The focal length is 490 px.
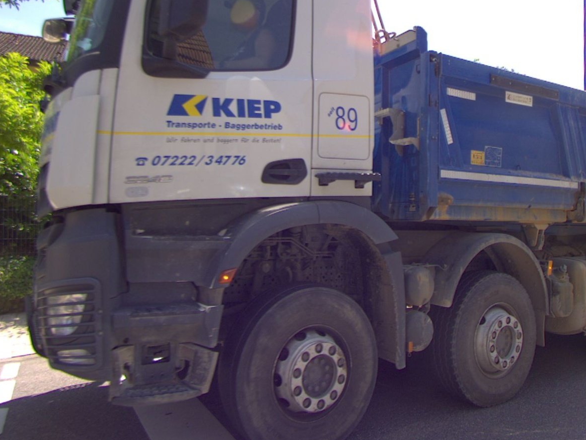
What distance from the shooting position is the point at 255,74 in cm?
291

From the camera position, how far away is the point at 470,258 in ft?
13.3

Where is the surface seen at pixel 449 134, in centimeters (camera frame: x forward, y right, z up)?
(393, 128, 67)

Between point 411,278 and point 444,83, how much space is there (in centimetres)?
157

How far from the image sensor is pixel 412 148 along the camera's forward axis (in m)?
3.51

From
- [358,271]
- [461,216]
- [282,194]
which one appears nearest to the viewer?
[282,194]

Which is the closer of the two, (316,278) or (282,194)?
(282,194)

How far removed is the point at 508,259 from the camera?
518cm

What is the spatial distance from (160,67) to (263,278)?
54.5 inches

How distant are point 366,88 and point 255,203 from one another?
43.5 inches

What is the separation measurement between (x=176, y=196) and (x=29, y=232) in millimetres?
6181

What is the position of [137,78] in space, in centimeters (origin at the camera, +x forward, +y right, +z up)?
(339, -105, 92)

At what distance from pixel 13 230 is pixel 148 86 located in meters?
6.05

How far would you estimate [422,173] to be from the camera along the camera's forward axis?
4.12 m

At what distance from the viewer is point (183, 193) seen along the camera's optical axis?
2818mm

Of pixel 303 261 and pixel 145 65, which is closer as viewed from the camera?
pixel 303 261

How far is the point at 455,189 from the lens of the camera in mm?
3871

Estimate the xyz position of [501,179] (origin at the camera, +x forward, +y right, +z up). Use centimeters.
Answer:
(383, 168, 31)

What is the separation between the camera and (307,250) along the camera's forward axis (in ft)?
9.85

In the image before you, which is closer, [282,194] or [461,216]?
[282,194]

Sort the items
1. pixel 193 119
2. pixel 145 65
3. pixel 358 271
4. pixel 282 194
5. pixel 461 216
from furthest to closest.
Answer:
pixel 358 271 > pixel 461 216 > pixel 145 65 > pixel 282 194 > pixel 193 119

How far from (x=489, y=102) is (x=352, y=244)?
1.57 metres

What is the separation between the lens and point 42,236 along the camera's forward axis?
7.95 m
